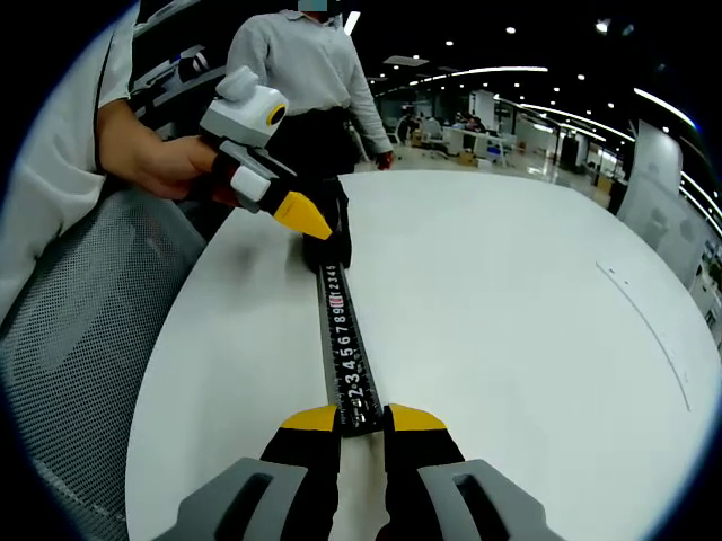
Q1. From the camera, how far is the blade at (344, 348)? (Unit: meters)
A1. Around 0.153 m

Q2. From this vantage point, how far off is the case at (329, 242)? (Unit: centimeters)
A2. Around 22.8 cm

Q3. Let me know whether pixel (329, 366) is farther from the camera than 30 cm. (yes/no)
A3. No

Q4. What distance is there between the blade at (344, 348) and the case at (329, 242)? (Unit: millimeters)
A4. Around 114 mm

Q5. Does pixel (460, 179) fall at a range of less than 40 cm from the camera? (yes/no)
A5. No

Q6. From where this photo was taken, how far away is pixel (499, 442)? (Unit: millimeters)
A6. Around 101 mm

